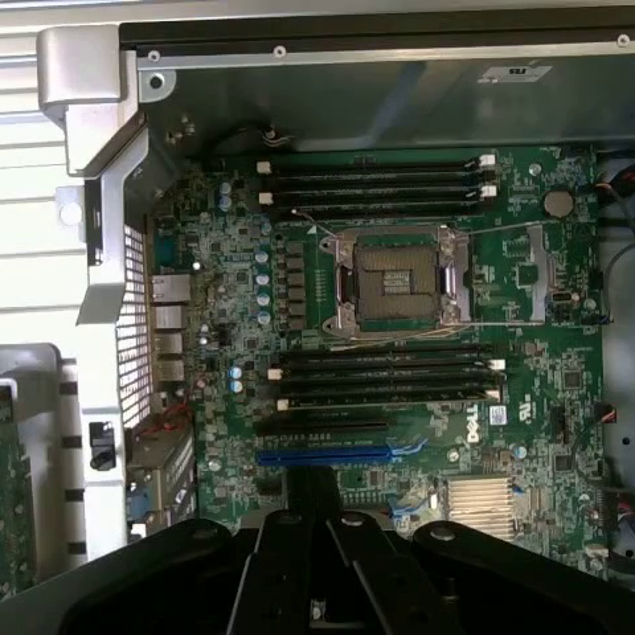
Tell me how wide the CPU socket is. 8.5 centimetres
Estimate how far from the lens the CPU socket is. 35.4 centimetres
